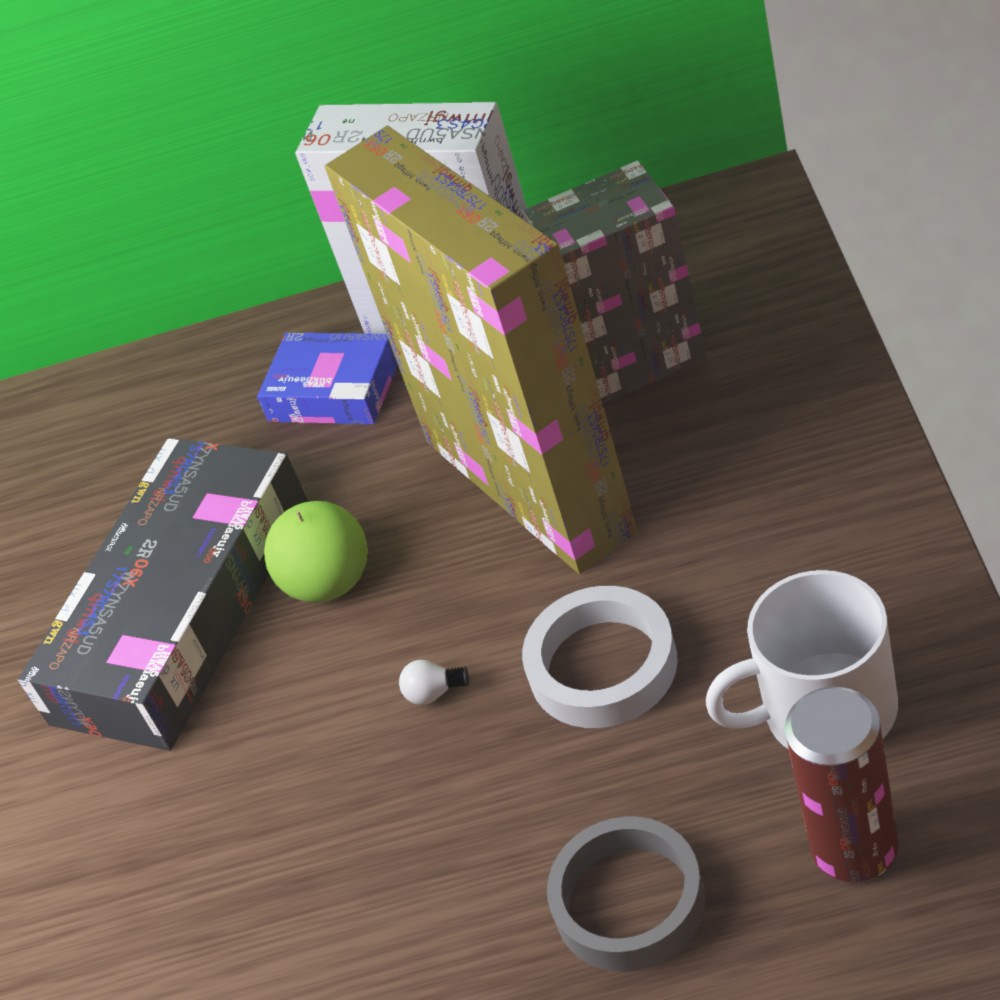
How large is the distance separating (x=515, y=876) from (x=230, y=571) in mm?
326

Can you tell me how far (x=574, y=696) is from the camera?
1295mm

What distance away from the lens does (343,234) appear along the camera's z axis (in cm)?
152.1

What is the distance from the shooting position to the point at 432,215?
1.26 meters

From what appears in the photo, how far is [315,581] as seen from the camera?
1.39m

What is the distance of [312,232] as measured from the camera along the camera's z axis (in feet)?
5.78

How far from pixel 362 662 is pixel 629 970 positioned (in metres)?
0.32

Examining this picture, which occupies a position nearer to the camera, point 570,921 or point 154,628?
point 570,921

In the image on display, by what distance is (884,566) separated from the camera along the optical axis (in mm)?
1339

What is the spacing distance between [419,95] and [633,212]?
0.34 m

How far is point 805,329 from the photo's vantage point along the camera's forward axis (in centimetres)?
150.9

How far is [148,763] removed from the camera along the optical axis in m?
1.37

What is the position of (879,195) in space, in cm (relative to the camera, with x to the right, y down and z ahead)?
(54.9, -44.0, 284.8)

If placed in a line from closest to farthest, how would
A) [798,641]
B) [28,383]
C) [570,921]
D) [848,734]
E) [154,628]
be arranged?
[848,734], [570,921], [798,641], [154,628], [28,383]

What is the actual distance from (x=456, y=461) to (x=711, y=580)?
0.23 m

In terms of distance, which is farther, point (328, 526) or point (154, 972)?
point (328, 526)

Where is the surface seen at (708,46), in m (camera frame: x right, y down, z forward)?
(0.179, -0.389, 1.691)

